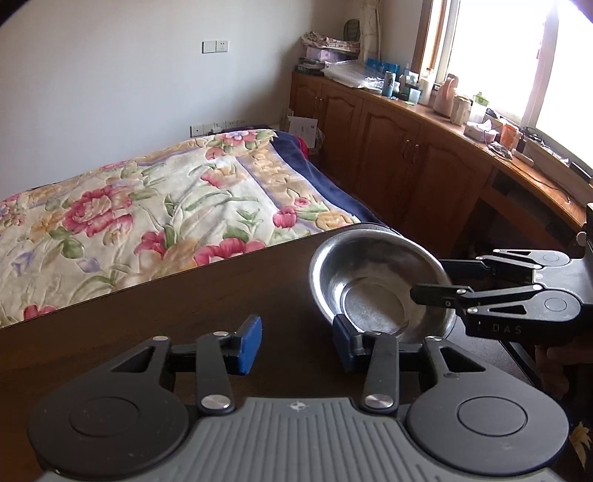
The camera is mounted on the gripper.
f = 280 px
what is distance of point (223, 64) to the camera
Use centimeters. It's 142.8 centimeters away.
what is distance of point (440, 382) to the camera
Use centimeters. It's 6.4 centimeters away.
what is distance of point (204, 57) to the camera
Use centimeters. It's 133.4 centimeters away.
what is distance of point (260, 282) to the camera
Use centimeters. It's 25.1 centimeters away.
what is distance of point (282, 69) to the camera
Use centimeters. It's 164.5 centimeters away.
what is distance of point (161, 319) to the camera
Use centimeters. It's 20.8 centimeters away.
